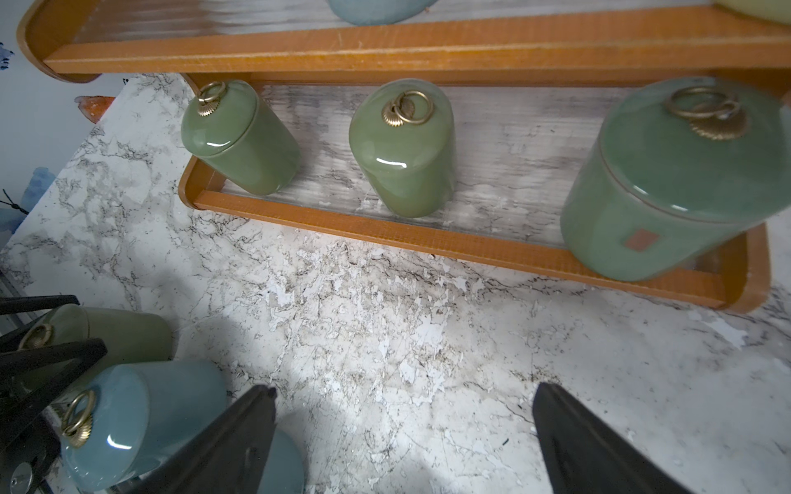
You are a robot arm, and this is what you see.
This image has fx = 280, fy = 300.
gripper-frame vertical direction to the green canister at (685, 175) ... up
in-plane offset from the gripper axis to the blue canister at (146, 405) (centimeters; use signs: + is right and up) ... -18, -9
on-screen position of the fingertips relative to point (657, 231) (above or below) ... below
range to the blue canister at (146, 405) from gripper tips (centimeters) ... 21
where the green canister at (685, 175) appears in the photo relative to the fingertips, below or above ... above
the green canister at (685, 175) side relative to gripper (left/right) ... right
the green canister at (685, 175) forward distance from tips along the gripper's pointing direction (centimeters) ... 6
